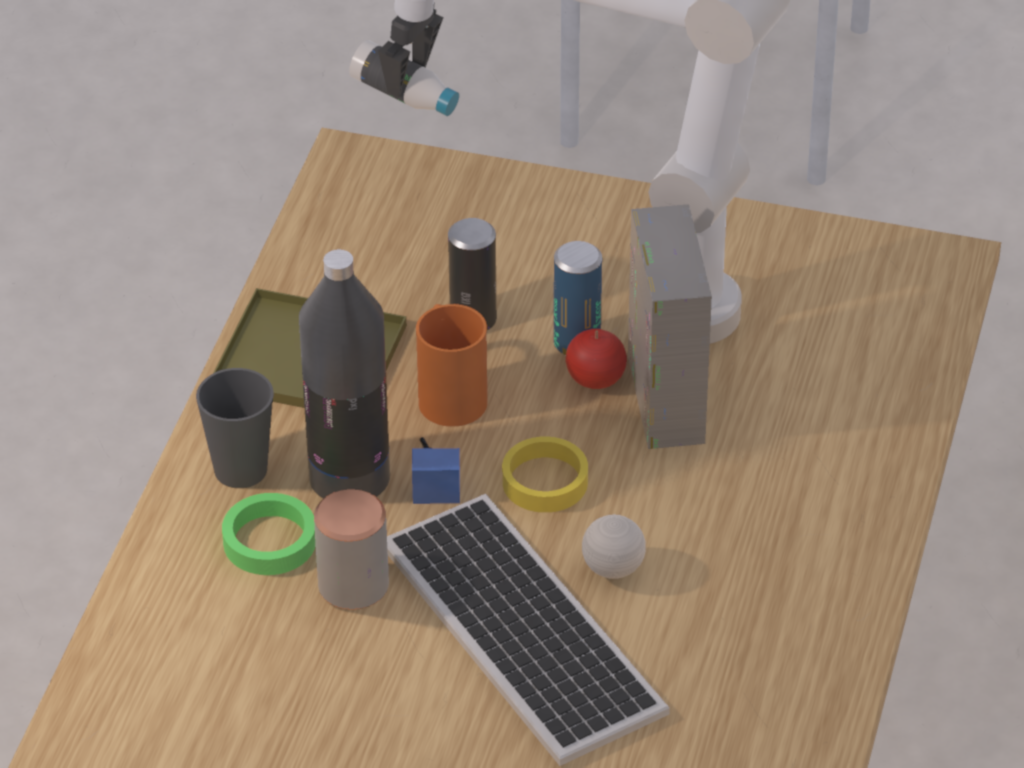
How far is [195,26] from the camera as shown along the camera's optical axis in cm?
559.5

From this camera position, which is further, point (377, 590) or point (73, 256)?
point (73, 256)

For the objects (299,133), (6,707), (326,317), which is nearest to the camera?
(326,317)

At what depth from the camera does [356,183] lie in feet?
13.738

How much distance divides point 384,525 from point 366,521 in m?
0.021

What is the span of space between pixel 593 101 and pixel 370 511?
192.2 cm

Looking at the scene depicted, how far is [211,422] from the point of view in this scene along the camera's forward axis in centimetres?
374.4

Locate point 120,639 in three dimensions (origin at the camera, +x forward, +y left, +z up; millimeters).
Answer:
(3656, 404, -263)

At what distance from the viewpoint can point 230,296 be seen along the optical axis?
5.128 meters

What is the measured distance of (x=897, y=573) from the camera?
3.719 meters

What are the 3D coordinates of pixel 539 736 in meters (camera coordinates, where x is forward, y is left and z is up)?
(3.545, -0.027, -0.352)

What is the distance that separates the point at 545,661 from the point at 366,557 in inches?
8.36

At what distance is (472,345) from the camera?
381.5cm

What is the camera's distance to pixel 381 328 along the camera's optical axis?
366.3 cm

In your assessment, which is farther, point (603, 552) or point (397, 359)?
point (397, 359)

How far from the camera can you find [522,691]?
3578mm

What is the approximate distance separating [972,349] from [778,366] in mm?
221
